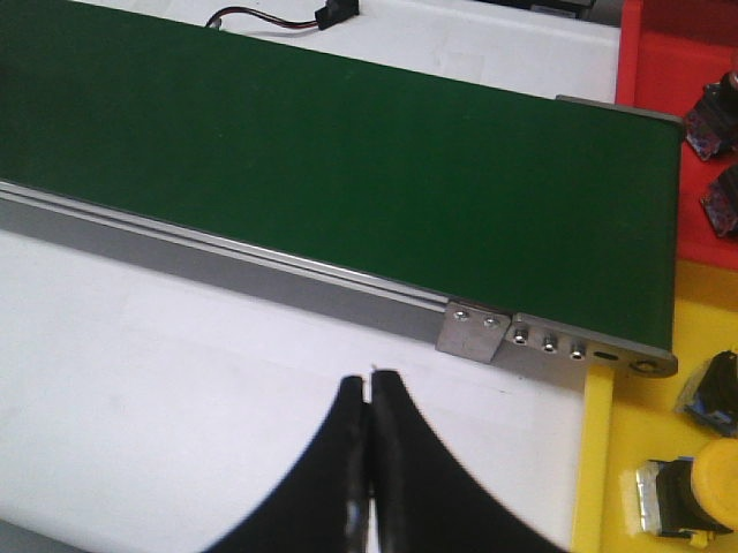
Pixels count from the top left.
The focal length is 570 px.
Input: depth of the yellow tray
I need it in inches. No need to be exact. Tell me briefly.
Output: Roughly 12 inches.
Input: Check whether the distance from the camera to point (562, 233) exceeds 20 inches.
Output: no
